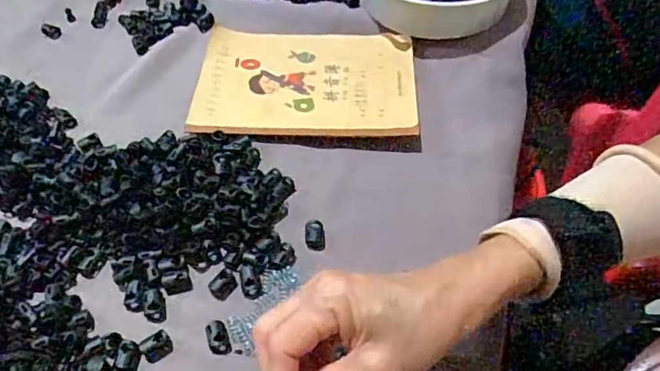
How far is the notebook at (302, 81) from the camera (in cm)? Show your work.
Edge pixels: (197, 80), (416, 89)
Physical size ≈ 20.9 cm
Apparent size = √((416 − 197)² + (89 − 80)²) = 219 px
Focal length ≈ 500 px
Depth = focal length × physical size / apparent size = 500 × 20.9 / 219 = 47.7 cm
